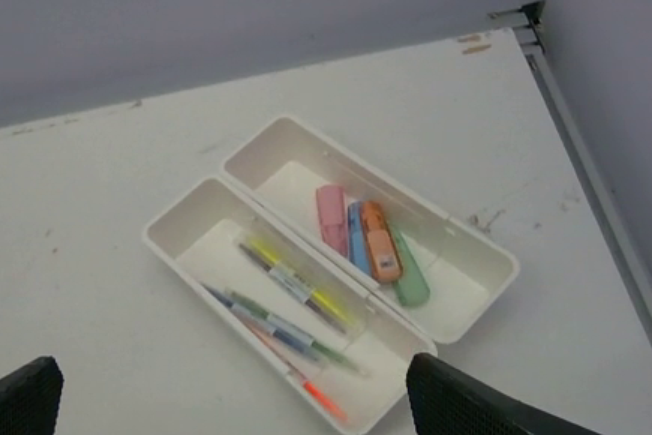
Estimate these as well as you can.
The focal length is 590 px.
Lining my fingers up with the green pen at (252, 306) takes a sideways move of 13 mm right.
